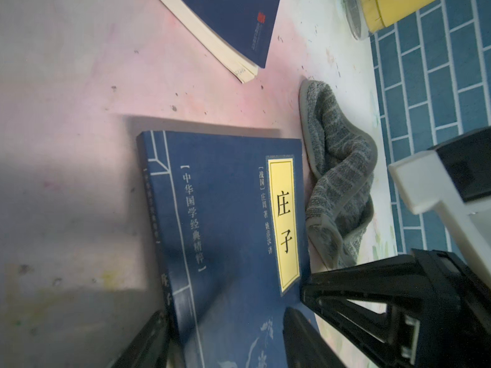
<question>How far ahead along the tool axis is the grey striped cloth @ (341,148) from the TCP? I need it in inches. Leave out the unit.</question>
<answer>6.1</answer>
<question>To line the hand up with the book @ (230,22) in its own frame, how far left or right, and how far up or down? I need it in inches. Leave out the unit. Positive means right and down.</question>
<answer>+0.1, -4.7</answer>
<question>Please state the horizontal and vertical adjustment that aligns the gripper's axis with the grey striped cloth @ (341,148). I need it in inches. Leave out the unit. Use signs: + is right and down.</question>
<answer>+4.8, -1.1</answer>
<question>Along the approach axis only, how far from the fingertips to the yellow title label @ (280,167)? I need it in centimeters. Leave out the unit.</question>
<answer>8.1</answer>
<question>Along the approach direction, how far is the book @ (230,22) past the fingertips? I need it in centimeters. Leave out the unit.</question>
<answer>10.4</answer>
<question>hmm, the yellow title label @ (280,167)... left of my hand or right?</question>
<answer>right</answer>
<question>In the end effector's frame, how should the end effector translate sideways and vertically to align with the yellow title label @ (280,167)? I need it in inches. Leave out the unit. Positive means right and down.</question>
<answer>+1.5, -1.4</answer>
